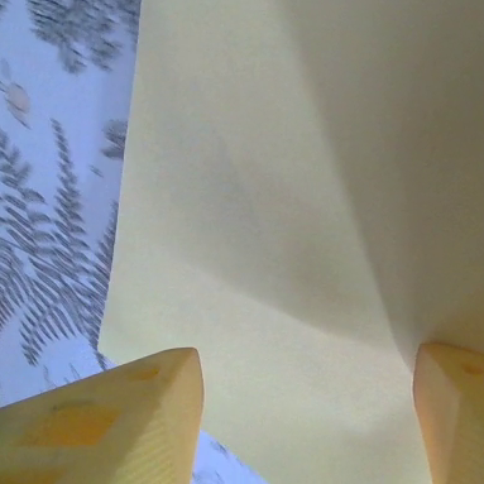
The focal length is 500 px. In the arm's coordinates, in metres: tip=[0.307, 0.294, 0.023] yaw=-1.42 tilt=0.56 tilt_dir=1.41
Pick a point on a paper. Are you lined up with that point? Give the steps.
Paper: at (417, 124)
Spot straight below the gripper: (336, 341)
Error right in the picture ≈ 0.015 m
Error up in the picture ≈ 0.046 m
Picture right, in the arm's axes = (cos(yaw), sin(yaw)) = (cos(-1.42), sin(-1.42)) = (0.150, -0.989)
Picture up, in the arm's axes = (-sin(yaw), cos(yaw)) = (0.989, 0.150)
Move = error right × picture right + error up × picture up = 0.015 × (0.150, -0.989) + 0.046 × (0.989, 0.150) = (0.048, -0.008) m
Goal = tip + move = (0.307, 0.294) + (0.048, -0.008) = (0.355, 0.286) m
Distance to move = √(0.048² + (-0.008)²) = 0.049 m
Lined up (within 0.02 m)? 0.049 ≥ 0.02, so no
